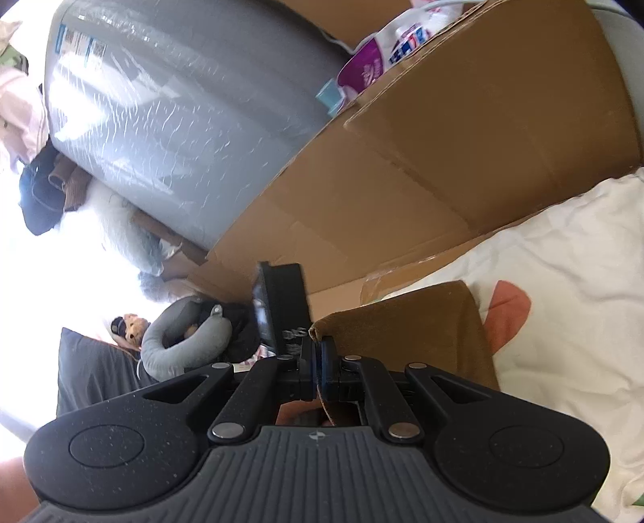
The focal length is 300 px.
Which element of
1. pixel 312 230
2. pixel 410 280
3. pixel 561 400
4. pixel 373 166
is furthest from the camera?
pixel 312 230

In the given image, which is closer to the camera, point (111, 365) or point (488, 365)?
point (488, 365)

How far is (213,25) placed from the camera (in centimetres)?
34.0

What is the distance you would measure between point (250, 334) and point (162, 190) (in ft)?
1.256

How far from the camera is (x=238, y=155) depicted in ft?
1.401

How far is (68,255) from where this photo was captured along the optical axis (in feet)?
2.304

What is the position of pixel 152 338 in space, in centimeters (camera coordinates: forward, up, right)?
(72.8, -18.9, -47.1)

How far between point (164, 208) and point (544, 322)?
27.72 inches

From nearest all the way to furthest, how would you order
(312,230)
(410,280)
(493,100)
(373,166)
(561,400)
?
(561,400), (493,100), (373,166), (410,280), (312,230)

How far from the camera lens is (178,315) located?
0.797 metres

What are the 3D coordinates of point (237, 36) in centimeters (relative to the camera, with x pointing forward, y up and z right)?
(36.2, 38.4, -13.6)

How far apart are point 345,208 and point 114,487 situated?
1.227 ft

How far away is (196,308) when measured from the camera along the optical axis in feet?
2.688

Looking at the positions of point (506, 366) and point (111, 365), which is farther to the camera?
point (111, 365)

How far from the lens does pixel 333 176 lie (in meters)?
0.337

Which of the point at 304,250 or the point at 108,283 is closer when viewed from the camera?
the point at 304,250

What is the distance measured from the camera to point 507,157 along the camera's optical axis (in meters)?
0.212

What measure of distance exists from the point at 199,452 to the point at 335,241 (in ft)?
1.359

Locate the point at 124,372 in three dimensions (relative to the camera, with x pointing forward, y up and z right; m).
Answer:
(0.686, -0.290, -0.565)

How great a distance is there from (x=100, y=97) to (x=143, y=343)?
2.097 feet

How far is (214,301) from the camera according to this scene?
818 millimetres

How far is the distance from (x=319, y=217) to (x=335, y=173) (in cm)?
9.5

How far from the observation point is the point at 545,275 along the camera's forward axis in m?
0.207
